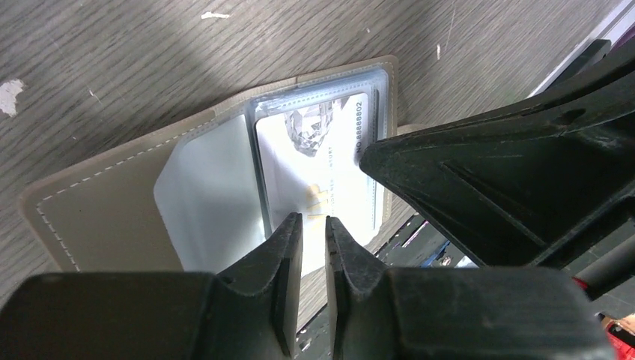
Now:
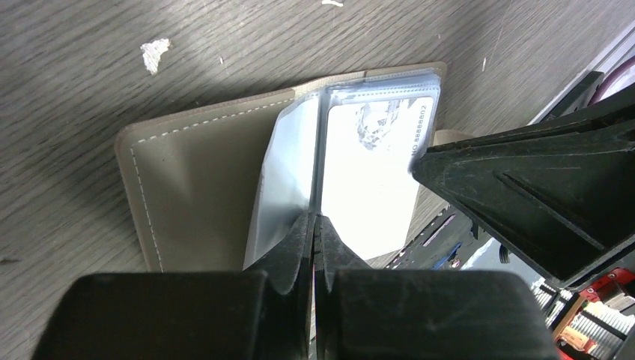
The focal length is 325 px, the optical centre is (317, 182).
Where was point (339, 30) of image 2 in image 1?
[232, 42]
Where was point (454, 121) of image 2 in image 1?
[413, 116]
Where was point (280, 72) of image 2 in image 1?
[167, 95]
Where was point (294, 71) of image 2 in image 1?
[185, 92]
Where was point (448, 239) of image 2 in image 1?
[434, 237]
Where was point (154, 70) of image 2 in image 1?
[13, 112]
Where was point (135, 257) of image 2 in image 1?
hidden
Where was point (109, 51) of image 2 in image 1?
out of view
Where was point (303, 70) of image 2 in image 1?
[196, 90]
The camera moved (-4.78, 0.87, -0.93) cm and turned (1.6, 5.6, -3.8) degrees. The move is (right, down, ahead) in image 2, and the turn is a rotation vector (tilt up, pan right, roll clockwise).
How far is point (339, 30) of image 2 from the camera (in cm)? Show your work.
Match in image 1: (232, 42)
Lens distortion: small
Without the rotation = (232, 42) rotated by (-1.6, -5.6, 3.8) degrees = (208, 42)
Shift in x = 208 − 339 = -131 px
Pixels from centre = 208 − 317 = -109 px
Depth = (focal length × move right − pixels from centre × move ahead) / shift = (325 × (-4.78) − (-109) × (-0.93)) / (-131) = (-1553.5 − 101.37) / (-131) = -1654.87 / (-131) = 12.6 cm
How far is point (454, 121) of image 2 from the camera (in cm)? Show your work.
Match in image 1: (413, 116)
Lens distortion: small
Without the rotation = (413, 116) rotated by (-1.6, -5.6, 3.8) degrees = (383, 132)
Shift in x = 383 − 454 = -71 px
Pixels from centre = 383 − 317 = 66 px
Depth = (focal length × move right − pixels from centre × move ahead) / shift = (325 × (-4.78) − 66 × (-0.93)) / (-71) = (-1553.5 − (-61.38)) / (-71) = -1492.12 / (-71) = 21.0 cm
